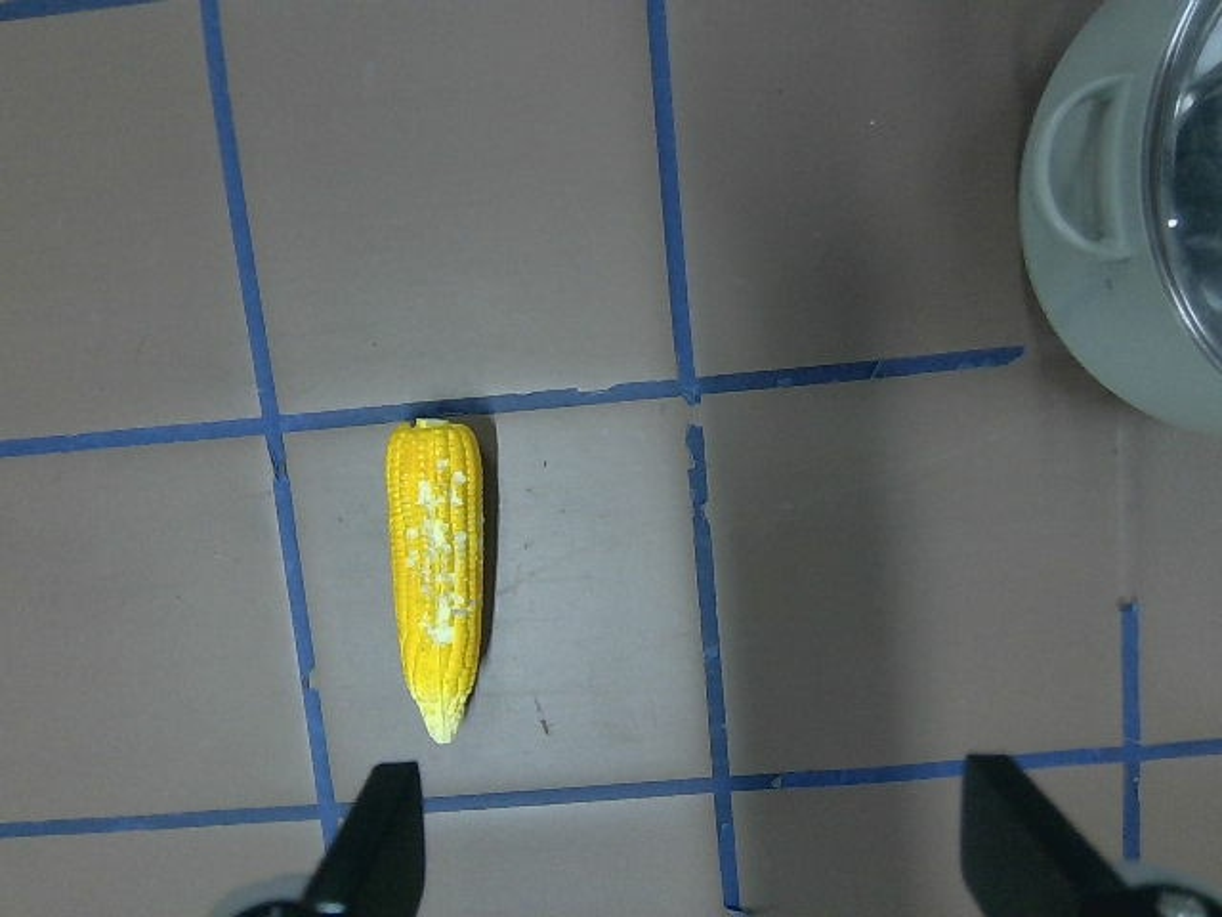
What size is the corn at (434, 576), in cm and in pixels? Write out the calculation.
Actual span ≈ 18.1 cm
Opposite edges: (434, 421), (434, 738)
Span in the image = 738 - 421 = 317 px
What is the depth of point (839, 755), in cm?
52.2
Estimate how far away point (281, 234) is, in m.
0.487
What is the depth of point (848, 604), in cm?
50.8
